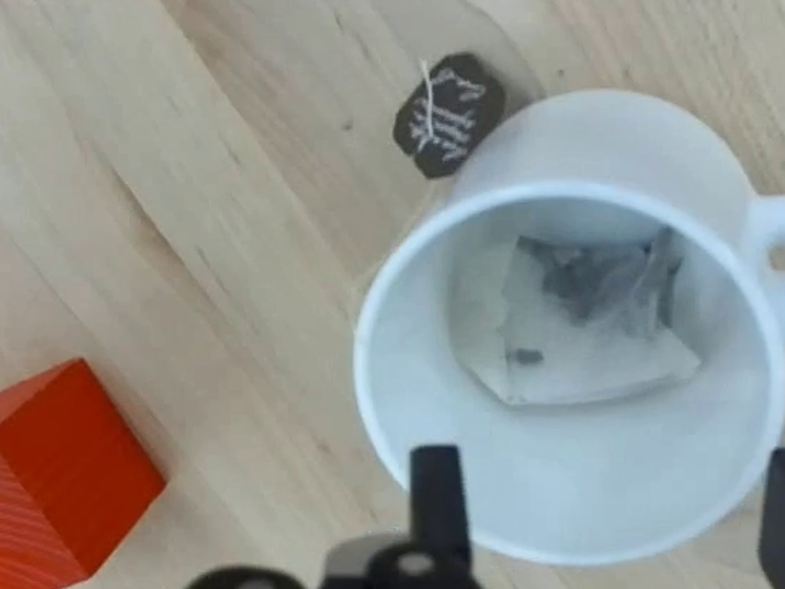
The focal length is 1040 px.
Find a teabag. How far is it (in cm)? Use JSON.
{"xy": [564, 338], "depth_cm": 24.6}
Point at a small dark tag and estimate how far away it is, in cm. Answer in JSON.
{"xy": [450, 113], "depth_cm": 26.0}
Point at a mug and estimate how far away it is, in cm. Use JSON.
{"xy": [601, 481], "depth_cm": 21.8}
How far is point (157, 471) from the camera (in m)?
0.337
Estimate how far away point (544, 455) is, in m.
0.227
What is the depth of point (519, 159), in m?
0.195
